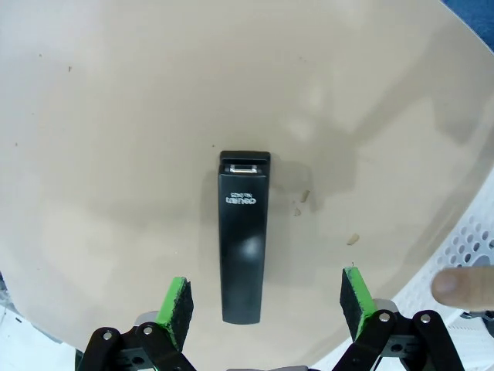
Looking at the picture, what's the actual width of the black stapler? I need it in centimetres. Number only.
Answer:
2.8
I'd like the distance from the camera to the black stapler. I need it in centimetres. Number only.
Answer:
16.3
